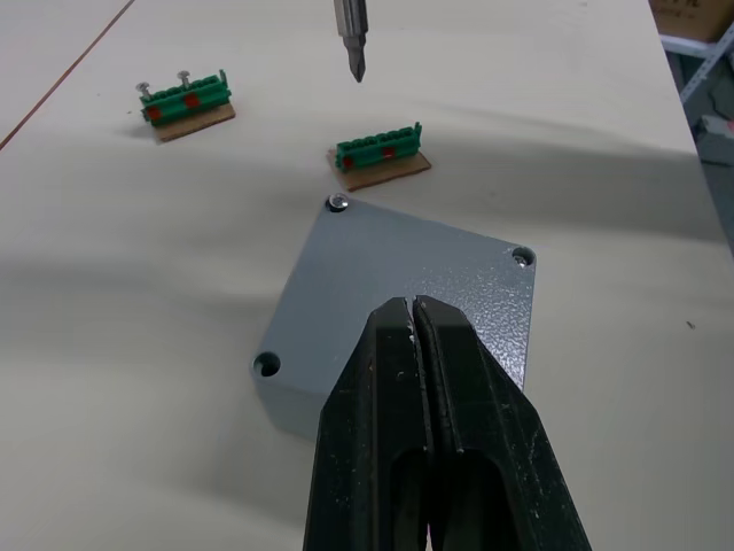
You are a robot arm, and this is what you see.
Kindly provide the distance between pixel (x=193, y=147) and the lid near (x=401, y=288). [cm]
17.5
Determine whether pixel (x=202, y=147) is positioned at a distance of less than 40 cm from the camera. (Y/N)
Y.
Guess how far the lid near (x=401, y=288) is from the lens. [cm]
13.4
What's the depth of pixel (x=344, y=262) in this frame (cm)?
14.3
